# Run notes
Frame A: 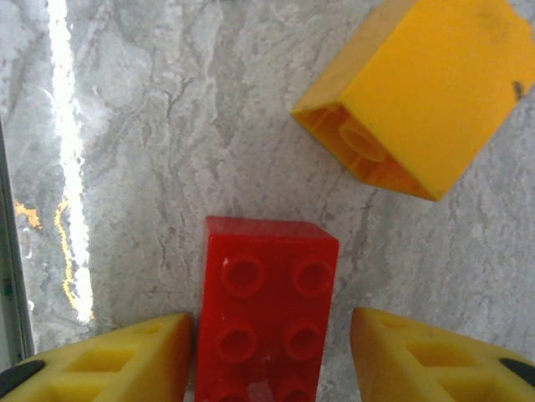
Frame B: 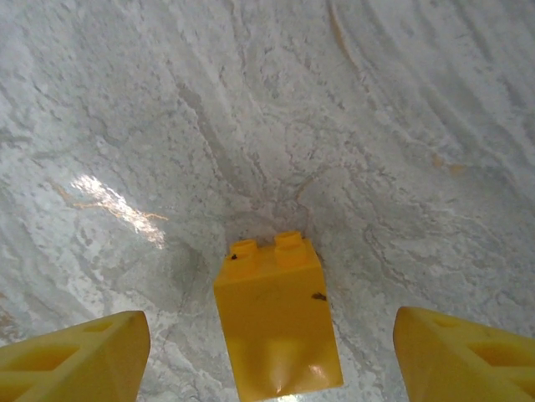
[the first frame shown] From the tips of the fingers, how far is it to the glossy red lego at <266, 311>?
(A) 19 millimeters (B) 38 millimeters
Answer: A
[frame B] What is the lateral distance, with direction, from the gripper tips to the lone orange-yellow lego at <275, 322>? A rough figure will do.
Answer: 1 millimeter right.
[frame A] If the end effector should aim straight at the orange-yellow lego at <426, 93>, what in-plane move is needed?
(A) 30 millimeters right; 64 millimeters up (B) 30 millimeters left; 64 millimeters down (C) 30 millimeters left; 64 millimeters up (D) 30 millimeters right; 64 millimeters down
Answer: A
